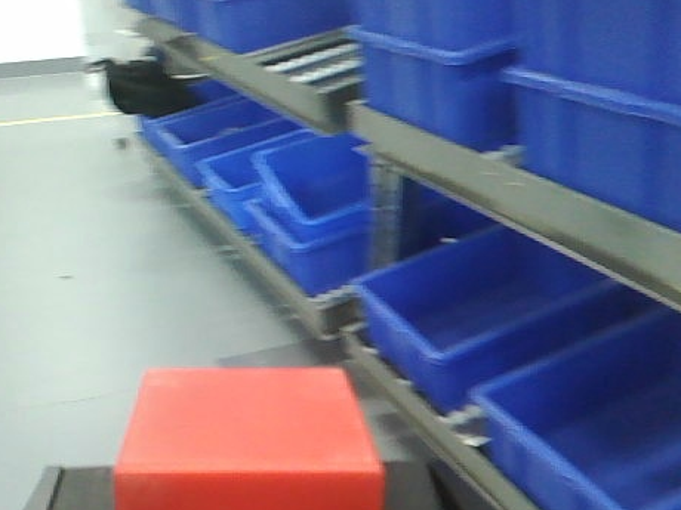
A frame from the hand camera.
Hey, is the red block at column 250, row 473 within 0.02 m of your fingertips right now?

no

